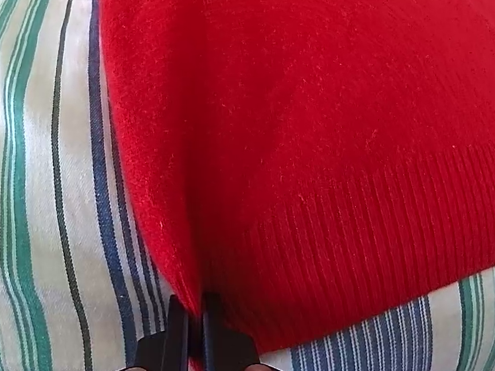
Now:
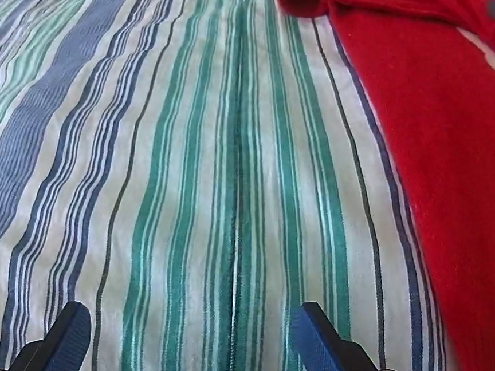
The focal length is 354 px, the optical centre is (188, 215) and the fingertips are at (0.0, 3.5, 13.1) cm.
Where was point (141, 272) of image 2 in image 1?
out of view
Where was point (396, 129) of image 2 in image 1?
[112, 5]
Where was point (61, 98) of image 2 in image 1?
out of view
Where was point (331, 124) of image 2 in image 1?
[50, 17]
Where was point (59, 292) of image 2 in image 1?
out of view
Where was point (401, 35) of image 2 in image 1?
out of view
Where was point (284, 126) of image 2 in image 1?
out of view
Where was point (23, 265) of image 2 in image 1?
out of view
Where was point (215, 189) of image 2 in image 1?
out of view
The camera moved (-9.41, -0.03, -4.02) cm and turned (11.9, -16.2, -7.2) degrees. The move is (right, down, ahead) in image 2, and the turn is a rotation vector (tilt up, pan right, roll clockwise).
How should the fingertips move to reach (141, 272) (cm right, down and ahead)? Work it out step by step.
Same point in image 1: out of view, so can't triangulate
Depth ≈ 15.6 cm
Right of the camera = (x − centre x) × depth ÷ focal length = (141 − 188) × 15.6 ÷ 354 = -2.1 cm
Down from the camera = (y − centre y) × depth ÷ focal length = (272 − 215) × 15.6 ÷ 354 = 2.5 cm
Offset = (right, down, depth) − fingertips = (-2.1, 2.5, 15.6) − (0.0, 3.5, 13.1) = (-2.1, -1.0, 2.5) cm
Is that point where the fingertips would close? no
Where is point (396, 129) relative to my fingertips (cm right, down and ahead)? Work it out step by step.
Same point in image 1: (112, 5)
Lens distortion: too large to triangulate
Depth ≈ 15.6 cm
Right of the camera ≈ 10.8 cm
Down from the camera ≈ -4.5 cm
Offset = (right, down, depth) − fingertips = (10.8, -4.5, 15.6) − (0.0, 3.5, 13.1) = (10.8, -8.0, 2.5) cm
Is that point where the fingertips would close? no
